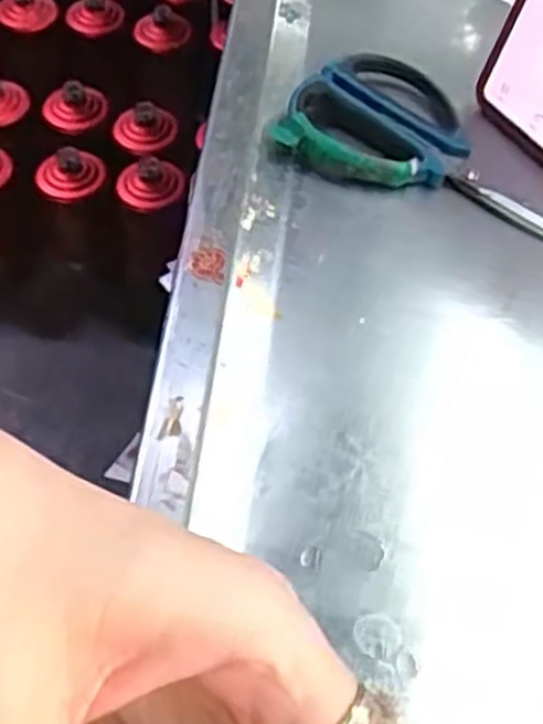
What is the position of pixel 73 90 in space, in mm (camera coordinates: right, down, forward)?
(-233, -321, 1062)

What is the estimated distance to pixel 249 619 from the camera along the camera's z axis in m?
0.17

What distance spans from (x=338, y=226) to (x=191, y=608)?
0.910 feet

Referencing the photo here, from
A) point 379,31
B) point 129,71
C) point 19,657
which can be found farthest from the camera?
point 129,71

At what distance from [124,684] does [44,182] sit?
3.058 feet

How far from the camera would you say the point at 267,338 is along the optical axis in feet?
1.24

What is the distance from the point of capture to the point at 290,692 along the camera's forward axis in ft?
0.54

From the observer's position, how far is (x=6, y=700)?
0.475 feet

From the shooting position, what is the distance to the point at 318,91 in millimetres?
453

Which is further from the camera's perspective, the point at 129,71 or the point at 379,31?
the point at 129,71

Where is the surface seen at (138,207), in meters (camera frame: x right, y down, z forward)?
(-0.151, -0.177, 1.025)

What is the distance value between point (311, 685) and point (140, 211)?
919 mm

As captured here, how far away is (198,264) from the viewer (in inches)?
15.35

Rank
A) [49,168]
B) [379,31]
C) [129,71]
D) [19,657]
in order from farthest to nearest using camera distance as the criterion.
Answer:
[129,71]
[49,168]
[379,31]
[19,657]

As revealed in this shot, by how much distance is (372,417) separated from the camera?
1.163ft

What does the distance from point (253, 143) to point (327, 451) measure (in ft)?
0.56

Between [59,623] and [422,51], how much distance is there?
0.46m

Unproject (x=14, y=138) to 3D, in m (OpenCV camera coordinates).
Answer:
(-0.304, -0.266, 1.075)

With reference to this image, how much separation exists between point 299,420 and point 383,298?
0.240 feet

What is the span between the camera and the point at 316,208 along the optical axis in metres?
0.42

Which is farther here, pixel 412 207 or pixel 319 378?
pixel 412 207

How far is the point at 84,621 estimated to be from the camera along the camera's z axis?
15.8 centimetres

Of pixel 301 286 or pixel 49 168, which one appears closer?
pixel 301 286
